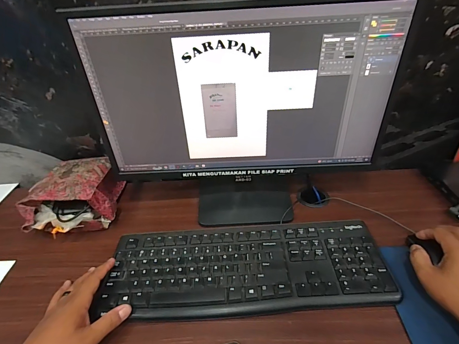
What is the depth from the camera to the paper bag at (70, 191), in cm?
55.4
